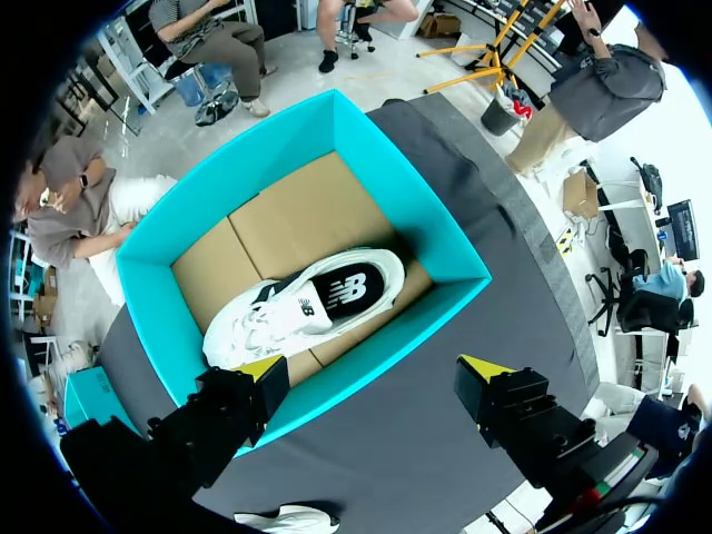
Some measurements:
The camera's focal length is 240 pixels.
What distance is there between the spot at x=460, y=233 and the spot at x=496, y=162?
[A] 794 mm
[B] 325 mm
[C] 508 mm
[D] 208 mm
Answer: B
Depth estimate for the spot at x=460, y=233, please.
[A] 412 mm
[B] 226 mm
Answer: B
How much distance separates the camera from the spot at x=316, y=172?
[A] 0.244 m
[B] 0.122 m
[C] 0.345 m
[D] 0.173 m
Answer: C
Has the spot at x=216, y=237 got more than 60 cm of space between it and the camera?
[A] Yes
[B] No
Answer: B
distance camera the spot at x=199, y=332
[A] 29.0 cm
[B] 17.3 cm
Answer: A
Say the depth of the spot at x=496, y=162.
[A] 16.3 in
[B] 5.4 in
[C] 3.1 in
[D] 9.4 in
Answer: A
